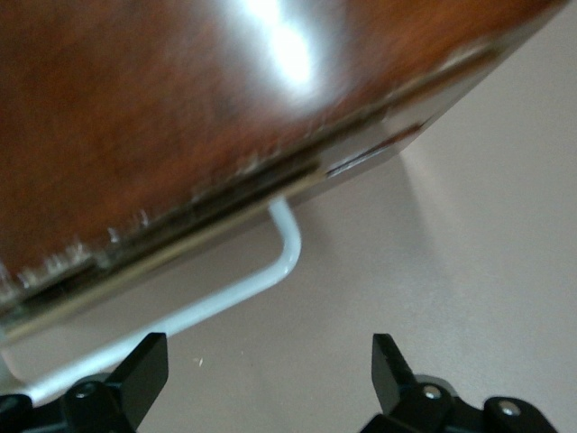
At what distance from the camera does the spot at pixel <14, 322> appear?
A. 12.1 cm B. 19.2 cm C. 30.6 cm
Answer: A.
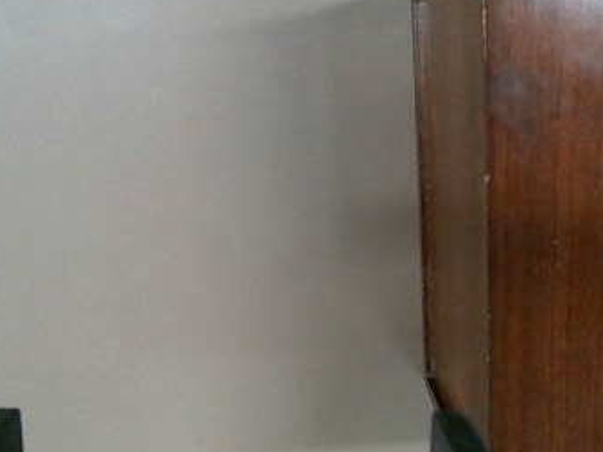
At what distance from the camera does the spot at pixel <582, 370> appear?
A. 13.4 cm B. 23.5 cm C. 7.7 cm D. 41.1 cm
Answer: D.
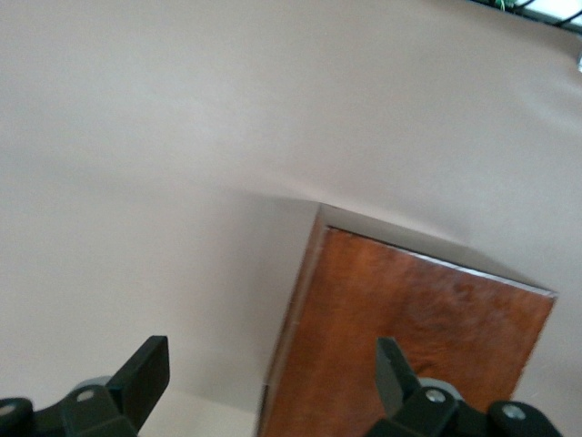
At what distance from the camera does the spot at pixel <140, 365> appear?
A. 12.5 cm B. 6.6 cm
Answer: A.
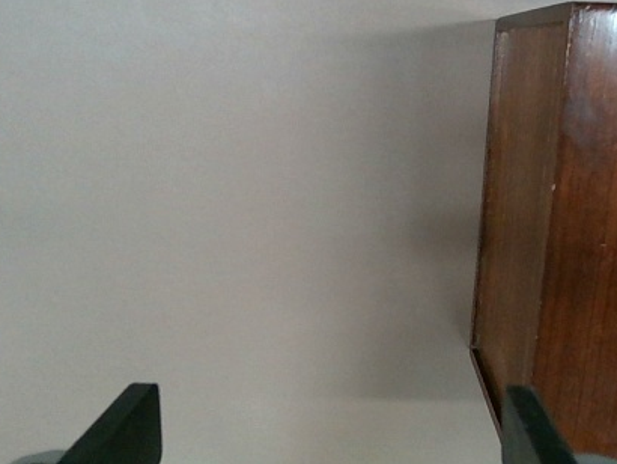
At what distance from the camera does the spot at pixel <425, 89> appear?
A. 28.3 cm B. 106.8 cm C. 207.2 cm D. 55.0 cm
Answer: D.
